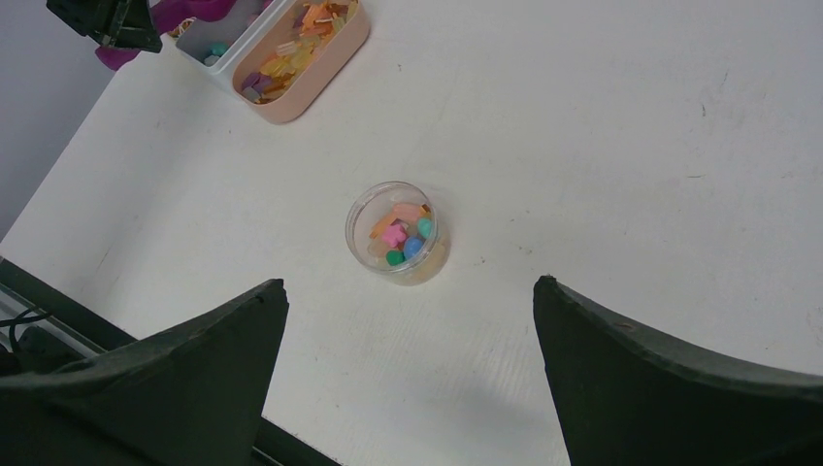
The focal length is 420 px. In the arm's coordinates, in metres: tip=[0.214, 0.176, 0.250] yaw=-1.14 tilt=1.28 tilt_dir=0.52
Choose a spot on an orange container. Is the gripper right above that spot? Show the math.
Orange container: pixel (281, 111)
Where the gripper would land: (488, 355)
Error right in the picture: about -0.222 m
Error up in the picture: about 0.284 m
Picture right, in the arm's axes = (cos(yaw), sin(yaw)) = (cos(-1.14), sin(-1.14)) = (0.418, -0.909)
Picture up, in the arm's axes = (-sin(yaw), cos(yaw)) = (0.909, 0.418)
Move = error right * picture right + error up * picture up = -0.222 * (0.418, -0.909) + 0.284 * (0.909, 0.418) = (0.165, 0.321) m
New position = tip + move = (0.214, 0.176) + (0.165, 0.321) = (0.379, 0.497) m
Distance to move = sqrt(0.165^2 + 0.321^2) = 0.361 m
Lined up (within 0.02 m)? 0.361 >= 0.02, so no
